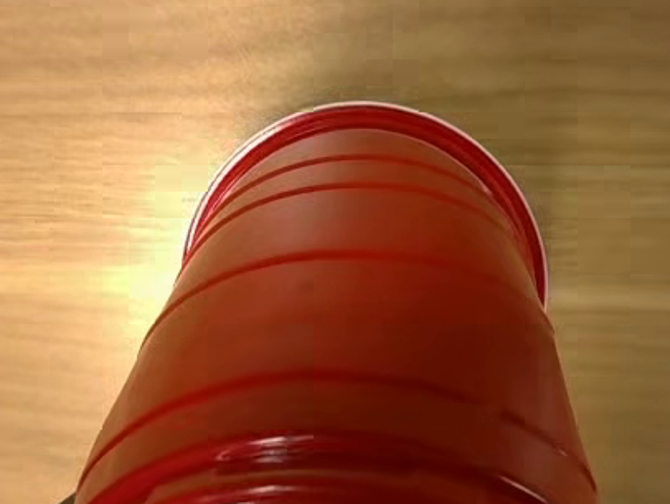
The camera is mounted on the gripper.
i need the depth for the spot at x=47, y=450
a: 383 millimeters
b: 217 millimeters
b
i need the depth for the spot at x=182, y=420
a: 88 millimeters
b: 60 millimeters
b
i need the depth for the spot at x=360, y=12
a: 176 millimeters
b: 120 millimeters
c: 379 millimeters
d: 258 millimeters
a
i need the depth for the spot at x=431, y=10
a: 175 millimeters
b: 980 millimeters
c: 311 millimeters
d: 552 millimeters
a
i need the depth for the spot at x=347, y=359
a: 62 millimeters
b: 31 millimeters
a
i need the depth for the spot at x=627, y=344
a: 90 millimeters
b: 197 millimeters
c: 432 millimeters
b
